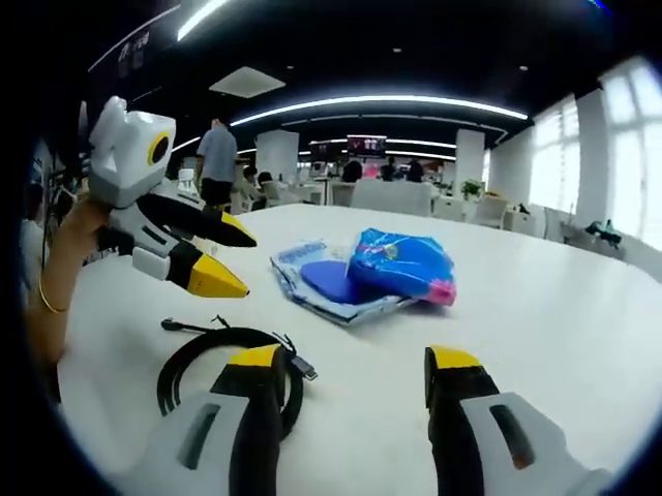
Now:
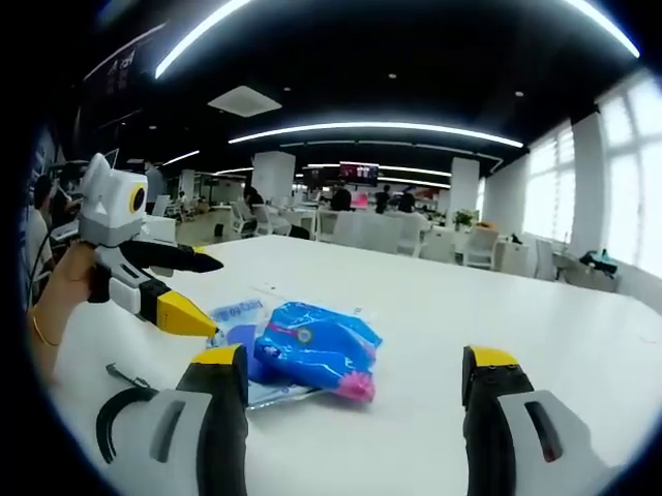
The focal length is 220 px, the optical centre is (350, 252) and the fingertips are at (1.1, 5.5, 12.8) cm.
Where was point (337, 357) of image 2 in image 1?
[422, 267]
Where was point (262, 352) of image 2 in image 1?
[358, 268]
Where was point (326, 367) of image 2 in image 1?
[414, 276]
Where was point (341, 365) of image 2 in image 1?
[427, 273]
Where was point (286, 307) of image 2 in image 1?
[368, 232]
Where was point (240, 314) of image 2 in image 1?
[306, 255]
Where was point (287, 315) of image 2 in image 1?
[371, 238]
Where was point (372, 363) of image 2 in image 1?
[452, 268]
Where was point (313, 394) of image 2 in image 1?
[404, 302]
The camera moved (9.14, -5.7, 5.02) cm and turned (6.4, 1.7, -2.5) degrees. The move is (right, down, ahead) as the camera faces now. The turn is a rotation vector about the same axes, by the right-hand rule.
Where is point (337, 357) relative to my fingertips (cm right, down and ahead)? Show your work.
Same point in image 1: (422, 267)
Lens distortion: small
With the camera's turn undone = (422, 267) rotated by (-6.4, -1.7, 2.5) degrees = (415, 295)
Shift in x = 415 − 337 = 78 px
Pixels from centre = 415 − 350 = 65 px
Depth = (focal length × move right − pixels from centre × move ahead) / shift = (220 × 9.14 − 65 × 5.02) / 78 = (2010.8 − 326.3) / 78 = 1684.5 / 78 = 21.6 cm
Right of the camera ≈ -1.4 cm
Down from the camera ≈ 11.2 cm
Offset = (right, down, depth) − fingertips = (-1.4, 11.2, 21.6) − (1.1, 5.5, 12.8) = (-2.5, 5.7, 8.8) cm
Between the fingers? no
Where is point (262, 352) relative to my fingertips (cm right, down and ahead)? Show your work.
Same point in image 1: (358, 268)
Lens distortion: too large to triangulate
Depth ≈ 19.6 cm
Right of the camera ≈ -9.1 cm
Down from the camera ≈ 10.3 cm
Offset = (right, down, depth) − fingertips = (-9.1, 10.3, 19.6) − (1.1, 5.5, 12.8) = (-10.2, 4.8, 6.8) cm
Between the fingers? no
